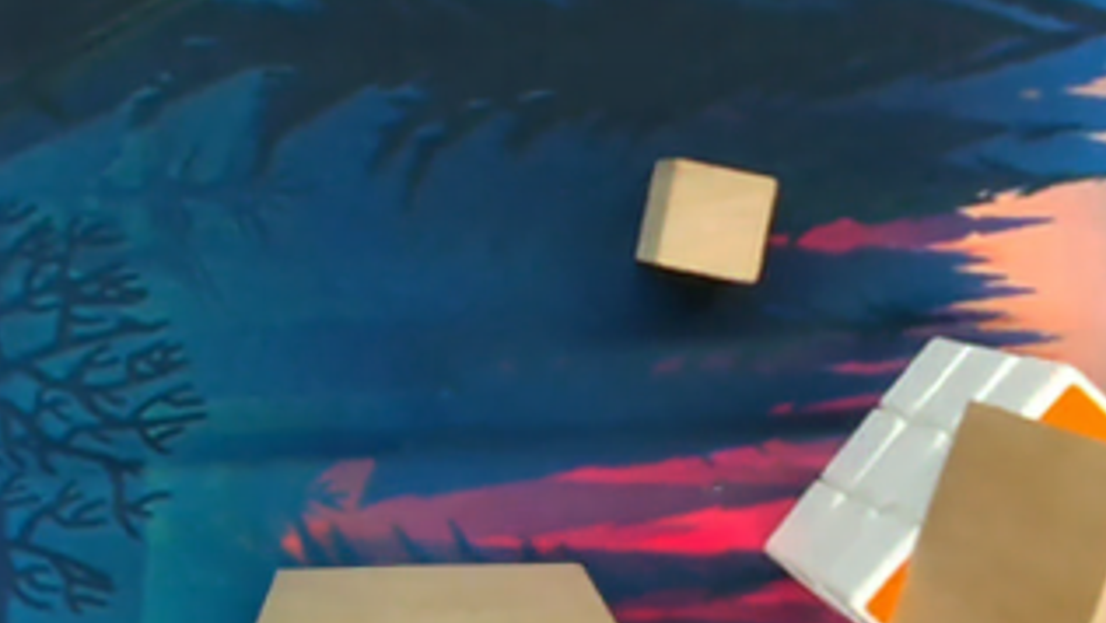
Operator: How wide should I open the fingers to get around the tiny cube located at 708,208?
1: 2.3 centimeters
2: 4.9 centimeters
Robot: 1
